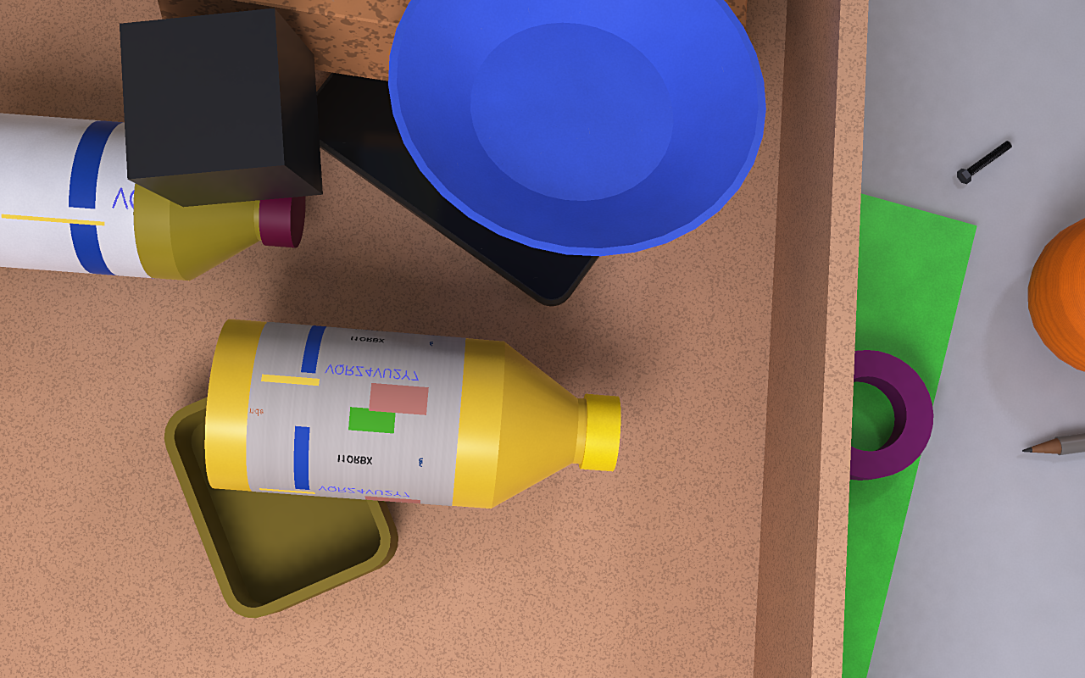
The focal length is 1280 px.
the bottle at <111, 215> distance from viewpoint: 20.1 in.
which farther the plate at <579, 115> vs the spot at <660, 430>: The spot at <660, 430>.
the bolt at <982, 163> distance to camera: 22.8 in.
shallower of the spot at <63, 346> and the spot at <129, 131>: The spot at <129, 131>.
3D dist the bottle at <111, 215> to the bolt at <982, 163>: 14.9 in.
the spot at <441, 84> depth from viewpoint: 18.7 in.
